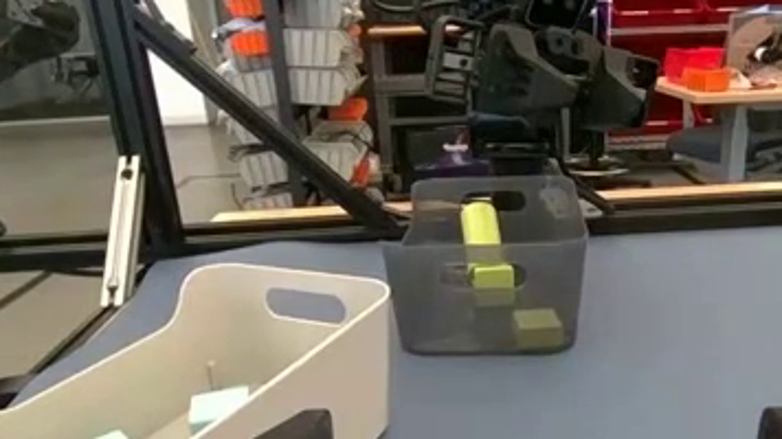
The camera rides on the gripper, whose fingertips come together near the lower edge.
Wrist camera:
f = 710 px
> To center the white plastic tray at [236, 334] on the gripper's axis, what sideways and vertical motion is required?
left by 15.8 cm and down by 10.9 cm
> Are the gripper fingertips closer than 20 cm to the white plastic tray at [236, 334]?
nope
